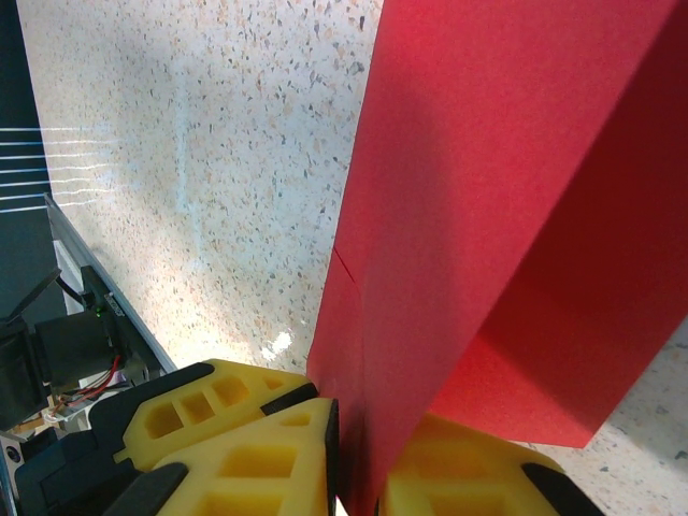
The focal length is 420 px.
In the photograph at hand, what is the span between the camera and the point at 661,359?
8.3 centimetres

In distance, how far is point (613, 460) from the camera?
0.094 metres

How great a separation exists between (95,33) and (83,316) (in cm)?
24.6

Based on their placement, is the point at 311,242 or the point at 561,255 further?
the point at 311,242

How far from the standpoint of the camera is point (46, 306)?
0.665 meters

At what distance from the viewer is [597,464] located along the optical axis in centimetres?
9.7

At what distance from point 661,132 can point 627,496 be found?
7.9 cm

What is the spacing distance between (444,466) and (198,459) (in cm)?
3.8

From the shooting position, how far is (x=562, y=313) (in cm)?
8.6

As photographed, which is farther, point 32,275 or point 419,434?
point 32,275

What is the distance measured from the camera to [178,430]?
0.129 metres

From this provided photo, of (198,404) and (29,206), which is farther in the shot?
(29,206)

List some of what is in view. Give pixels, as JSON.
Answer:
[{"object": "sheet", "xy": [484, 194]}]

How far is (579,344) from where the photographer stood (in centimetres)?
8.6

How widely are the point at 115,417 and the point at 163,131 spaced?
6.66 inches

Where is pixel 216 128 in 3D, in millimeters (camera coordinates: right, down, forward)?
(-60, -62, 194)

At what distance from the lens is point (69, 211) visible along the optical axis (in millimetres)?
500

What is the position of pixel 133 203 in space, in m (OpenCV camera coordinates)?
(-0.156, -0.043, 0.308)
